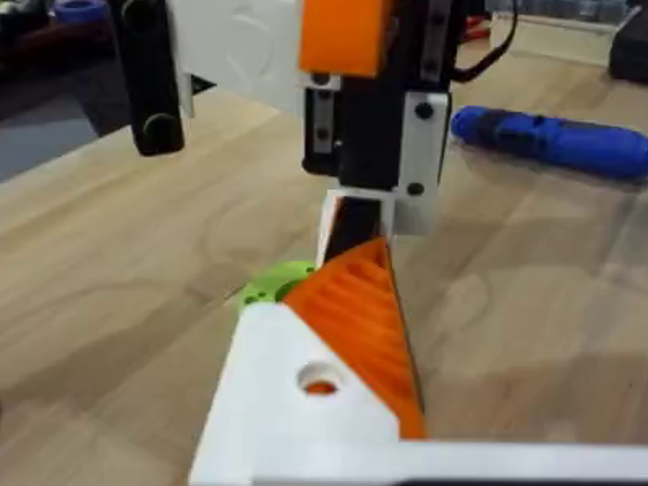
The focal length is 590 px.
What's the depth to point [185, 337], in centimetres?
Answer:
~41.7 cm
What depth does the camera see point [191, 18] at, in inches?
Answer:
~11.7 in
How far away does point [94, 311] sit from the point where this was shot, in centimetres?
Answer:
~44.8 cm
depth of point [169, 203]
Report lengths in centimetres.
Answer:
~56.1 cm
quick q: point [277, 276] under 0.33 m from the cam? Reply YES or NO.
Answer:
NO
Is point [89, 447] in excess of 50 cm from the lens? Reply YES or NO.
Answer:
NO
